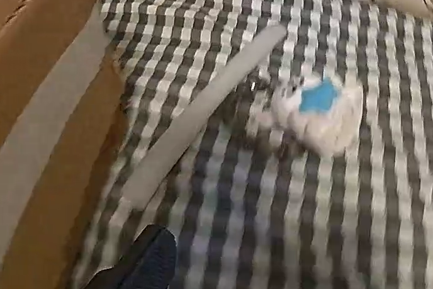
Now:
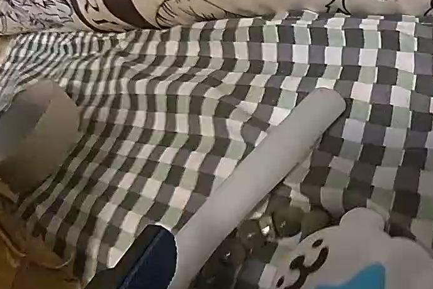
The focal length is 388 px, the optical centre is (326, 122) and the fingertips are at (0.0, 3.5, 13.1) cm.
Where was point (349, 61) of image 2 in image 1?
[285, 12]
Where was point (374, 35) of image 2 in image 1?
[300, 1]
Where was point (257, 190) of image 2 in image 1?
[245, 70]
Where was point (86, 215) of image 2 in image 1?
[124, 83]
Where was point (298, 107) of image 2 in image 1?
[261, 32]
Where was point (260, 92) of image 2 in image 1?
[234, 22]
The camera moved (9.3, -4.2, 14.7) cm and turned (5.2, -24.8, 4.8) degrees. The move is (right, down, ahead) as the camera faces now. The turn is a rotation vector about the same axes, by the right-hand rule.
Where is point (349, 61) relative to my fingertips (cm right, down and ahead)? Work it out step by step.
In image 1: (285, 12)
Lens distortion: small
Without the rotation = (285, 12) rotated by (-5.2, 24.8, -4.8) degrees = (449, 42)
Parallax in x = 449 - 349 = 100 px
Pixels from centre = 449 - 326 = 123 px
Depth = (focal length × move right - pixels from centre × move ahead) / parallax = (388 × 9.3 - 123 × 14.7) / 100 = (3608.4 - 1808.1) / 100 = 1800.3 / 100 = 18.0 cm
Right of the camera = (x - centre x) × depth / focal length = (349 - 326) × 18.0 / 388 = 1.1 cm
Down from the camera = (y - centre y) × depth / focal length = (61 - 122) × 18.0 / 388 = -2.8 cm
Offset = (right, down, depth) - fingertips = (1.1, -2.8, 18.0) - (0.0, 3.5, 13.1) = (1.1, -6.3, 4.9) cm
Between the fingers? no
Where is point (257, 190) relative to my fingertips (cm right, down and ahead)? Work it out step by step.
In image 1: (245, 70)
Lens distortion: small
Without the rotation = (245, 70) rotated by (-5.2, 24.8, -4.8) degrees = (413, 106)
Parallax in x = 413 - 257 = 156 px
Pixels from centre = 413 - 326 = 87 px
Depth = (focal length × move right - pixels from centre × move ahead) / parallax = (388 × 9.3 - 87 × 14.7) / 156 = (3608.4 - 1278.9) / 156 = 2329.5 / 156 = 14.9 cm
Right of the camera = (x - centre x) × depth / focal length = (257 - 326) × 14.9 / 388 = -2.6 cm
Down from the camera = (y - centre y) × depth / focal length = (190 - 122) × 14.9 / 388 = 2.6 cm
Offset = (right, down, depth) - fingertips = (-2.6, 2.6, 14.9) - (0.0, 3.5, 13.1) = (-2.6, -0.9, 1.8) cm
Between the fingers? no
